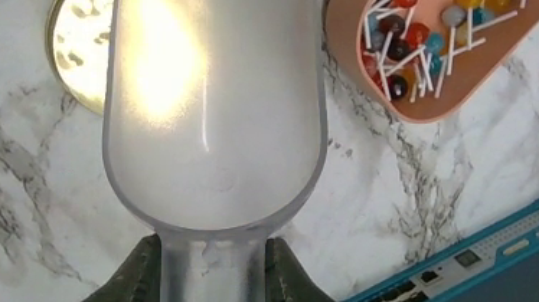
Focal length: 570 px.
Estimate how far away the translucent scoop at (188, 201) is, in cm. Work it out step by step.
True size: about 4.3 cm
Edges: (123, 201), (303, 201)
Apparent size = 303 - 123 = 180 px
Depth = focal length * true size / apparent size = 570 * 4.3 / 180 = 13.6 cm
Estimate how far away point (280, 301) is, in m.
0.10
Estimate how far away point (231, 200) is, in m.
0.13
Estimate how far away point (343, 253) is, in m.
0.42
